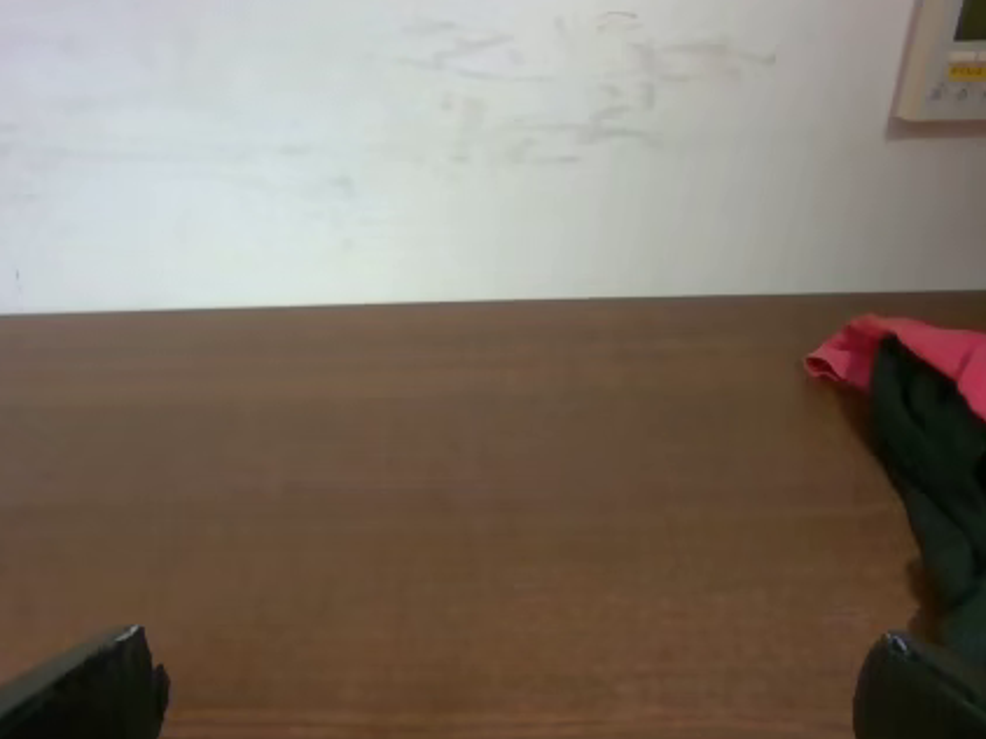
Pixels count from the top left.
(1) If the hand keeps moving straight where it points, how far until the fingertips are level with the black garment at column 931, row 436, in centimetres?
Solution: 28.1 cm
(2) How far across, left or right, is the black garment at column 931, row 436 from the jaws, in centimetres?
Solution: right: 22.1 cm
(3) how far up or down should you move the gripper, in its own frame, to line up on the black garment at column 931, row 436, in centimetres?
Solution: down: 11.6 cm
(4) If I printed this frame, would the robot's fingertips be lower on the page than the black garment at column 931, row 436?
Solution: yes
